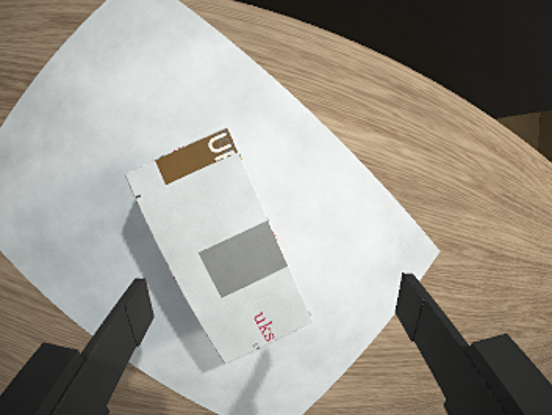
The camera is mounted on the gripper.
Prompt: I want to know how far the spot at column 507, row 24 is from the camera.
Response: 43.3 centimetres

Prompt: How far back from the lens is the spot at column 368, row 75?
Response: 24.7 centimetres

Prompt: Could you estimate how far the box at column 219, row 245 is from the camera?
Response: 16.9 centimetres

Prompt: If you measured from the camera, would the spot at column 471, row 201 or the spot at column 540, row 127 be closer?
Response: the spot at column 471, row 201

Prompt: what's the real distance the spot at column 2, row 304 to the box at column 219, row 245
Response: 22.7 centimetres

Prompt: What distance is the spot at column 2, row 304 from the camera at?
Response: 19.1 centimetres

